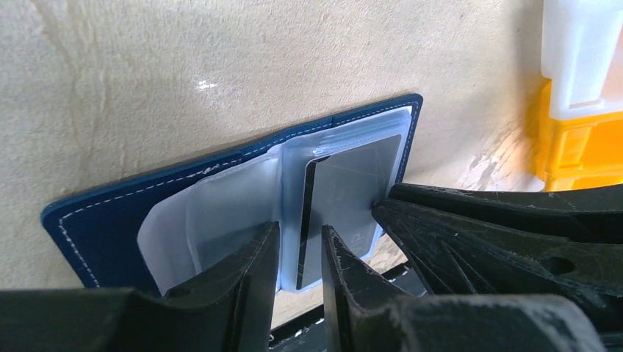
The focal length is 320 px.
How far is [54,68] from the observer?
73mm

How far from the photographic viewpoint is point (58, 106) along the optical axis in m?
0.078

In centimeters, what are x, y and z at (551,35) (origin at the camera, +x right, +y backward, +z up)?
(14.4, -19.1, 8.8)

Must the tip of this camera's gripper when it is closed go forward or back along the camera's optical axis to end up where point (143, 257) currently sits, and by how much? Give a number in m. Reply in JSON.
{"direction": "back", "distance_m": 0.036}

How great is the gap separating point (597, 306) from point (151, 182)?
15.2 cm

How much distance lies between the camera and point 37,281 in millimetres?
98

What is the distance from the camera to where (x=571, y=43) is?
0.174 metres

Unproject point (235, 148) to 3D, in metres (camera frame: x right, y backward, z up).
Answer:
(-0.030, -0.116, 0.011)

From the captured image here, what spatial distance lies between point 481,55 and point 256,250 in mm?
170

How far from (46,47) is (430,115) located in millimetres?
172

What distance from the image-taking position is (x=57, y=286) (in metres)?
0.103

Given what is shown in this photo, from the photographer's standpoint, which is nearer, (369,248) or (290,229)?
(290,229)

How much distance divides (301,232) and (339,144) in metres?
0.047

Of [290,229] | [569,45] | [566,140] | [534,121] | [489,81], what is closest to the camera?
[290,229]

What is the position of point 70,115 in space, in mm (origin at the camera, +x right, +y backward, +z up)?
(-63, -80, 16)

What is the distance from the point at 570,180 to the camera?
348 millimetres

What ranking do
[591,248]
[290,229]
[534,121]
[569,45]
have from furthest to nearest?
1. [534,121]
2. [569,45]
3. [290,229]
4. [591,248]

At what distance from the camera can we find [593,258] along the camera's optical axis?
10.8 cm

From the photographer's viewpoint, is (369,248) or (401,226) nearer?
(401,226)

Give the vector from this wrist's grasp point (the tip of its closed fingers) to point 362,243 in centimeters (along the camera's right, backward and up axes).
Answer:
(3.6, -4.5, -1.5)

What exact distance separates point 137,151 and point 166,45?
3.3 cm

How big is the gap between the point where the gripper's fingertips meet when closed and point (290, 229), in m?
0.005

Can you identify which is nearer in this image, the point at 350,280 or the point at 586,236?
the point at 350,280

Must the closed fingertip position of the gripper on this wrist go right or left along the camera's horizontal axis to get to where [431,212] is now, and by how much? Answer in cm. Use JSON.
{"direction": "right", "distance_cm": 6.3}

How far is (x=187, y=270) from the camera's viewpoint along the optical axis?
4.98 inches

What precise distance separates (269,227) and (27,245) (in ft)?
0.251

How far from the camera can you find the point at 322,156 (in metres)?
0.136
